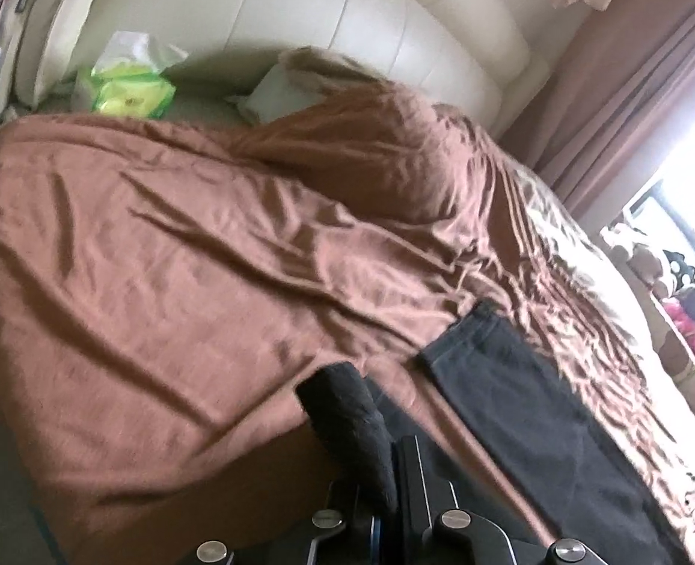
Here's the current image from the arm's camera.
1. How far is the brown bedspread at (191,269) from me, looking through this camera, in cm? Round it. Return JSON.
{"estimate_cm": 28}
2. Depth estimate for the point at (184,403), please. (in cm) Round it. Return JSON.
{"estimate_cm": 19}
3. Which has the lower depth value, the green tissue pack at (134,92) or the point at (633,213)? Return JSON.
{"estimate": "green tissue pack at (134,92)"}
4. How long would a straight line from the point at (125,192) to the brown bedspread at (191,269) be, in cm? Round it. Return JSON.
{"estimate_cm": 12}
